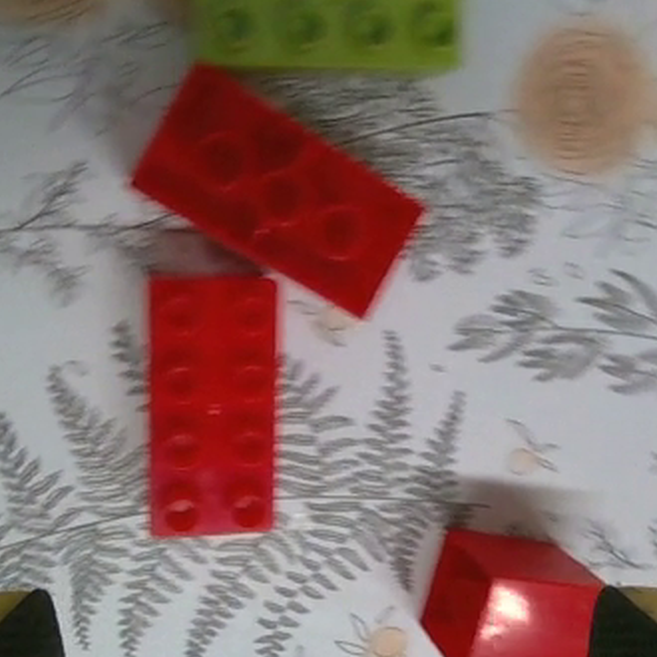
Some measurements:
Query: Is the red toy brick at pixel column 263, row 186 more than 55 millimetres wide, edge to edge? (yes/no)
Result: No
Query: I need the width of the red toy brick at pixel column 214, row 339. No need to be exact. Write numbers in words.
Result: Thirty millimetres
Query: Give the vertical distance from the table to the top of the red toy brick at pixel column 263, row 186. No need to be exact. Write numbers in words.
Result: Twenty-two millimetres
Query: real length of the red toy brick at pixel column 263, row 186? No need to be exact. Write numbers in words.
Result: Sixty-two millimetres
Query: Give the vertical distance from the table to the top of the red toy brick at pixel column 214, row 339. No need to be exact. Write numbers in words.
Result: Twenty-three millimetres
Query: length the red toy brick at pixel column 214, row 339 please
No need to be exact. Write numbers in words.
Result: Sixty-two millimetres
